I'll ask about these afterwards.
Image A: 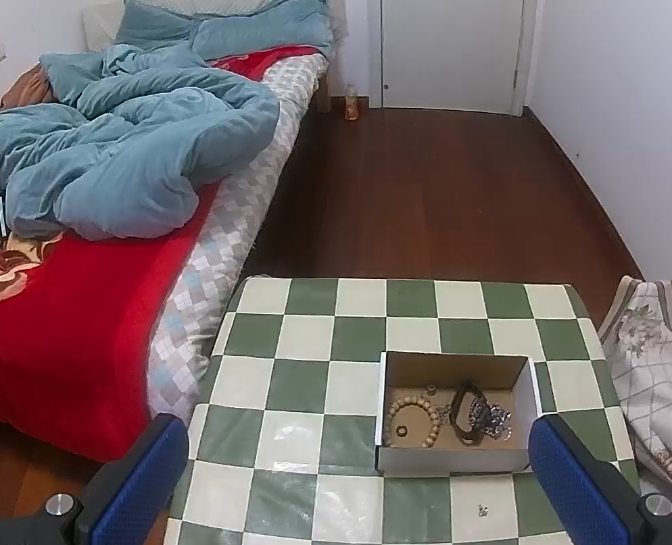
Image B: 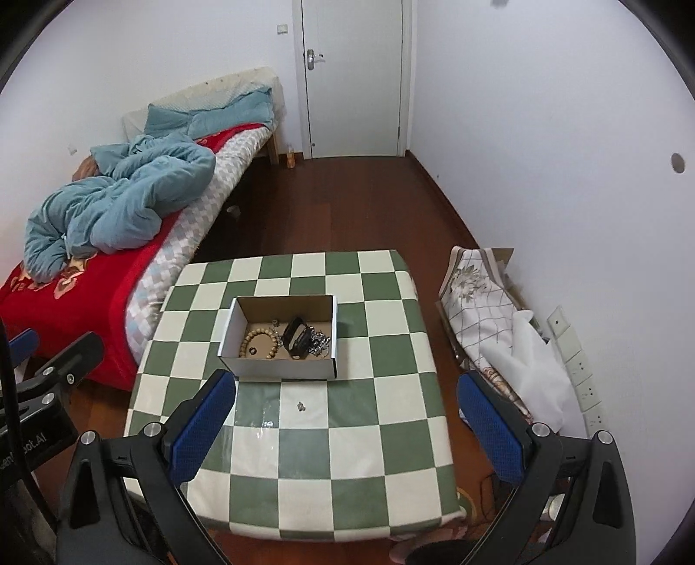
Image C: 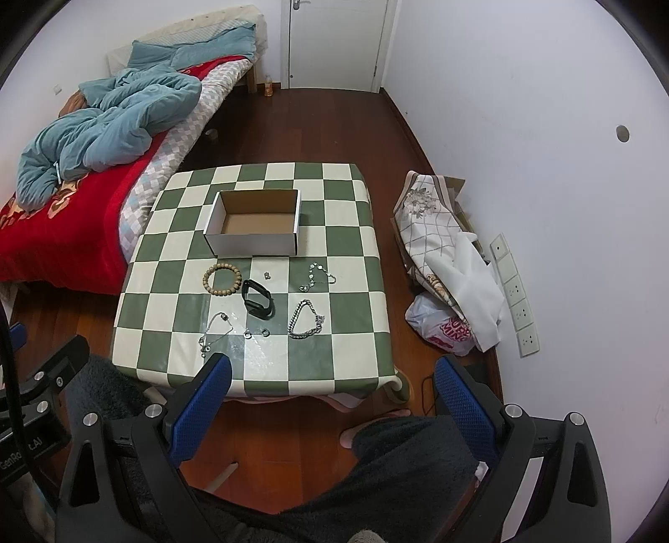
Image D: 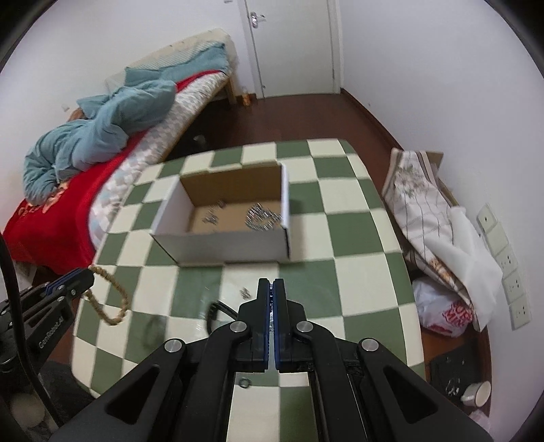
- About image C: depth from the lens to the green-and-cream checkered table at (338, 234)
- approximately 55.2 cm
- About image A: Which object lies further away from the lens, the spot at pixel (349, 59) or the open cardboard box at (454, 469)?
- the spot at pixel (349, 59)
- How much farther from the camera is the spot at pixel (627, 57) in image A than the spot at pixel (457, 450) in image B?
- 38.3 cm
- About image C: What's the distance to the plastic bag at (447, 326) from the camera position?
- approximately 78.1 cm
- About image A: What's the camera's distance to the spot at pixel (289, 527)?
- approximately 39.0 cm
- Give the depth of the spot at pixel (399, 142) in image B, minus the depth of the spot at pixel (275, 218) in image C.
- 159.8 cm
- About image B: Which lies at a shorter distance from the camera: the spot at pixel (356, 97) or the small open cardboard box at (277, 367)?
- the small open cardboard box at (277, 367)
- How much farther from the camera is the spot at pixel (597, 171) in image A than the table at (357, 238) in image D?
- 116.5 cm
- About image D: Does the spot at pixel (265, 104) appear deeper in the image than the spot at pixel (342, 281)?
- yes
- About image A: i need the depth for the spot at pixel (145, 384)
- approximately 53.3 cm
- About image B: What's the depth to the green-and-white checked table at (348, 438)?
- approximately 35.9 cm
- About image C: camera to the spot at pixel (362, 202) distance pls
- approximately 60.6 cm
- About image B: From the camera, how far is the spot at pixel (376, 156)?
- approximately 227.3 cm
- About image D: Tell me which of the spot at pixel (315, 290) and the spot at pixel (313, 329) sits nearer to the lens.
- the spot at pixel (313, 329)
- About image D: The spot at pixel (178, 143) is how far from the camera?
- approximately 157.4 cm
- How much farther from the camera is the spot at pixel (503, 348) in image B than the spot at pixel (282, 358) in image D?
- 61.5 cm
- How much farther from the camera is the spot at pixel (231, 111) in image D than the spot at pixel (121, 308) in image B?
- 141.2 cm
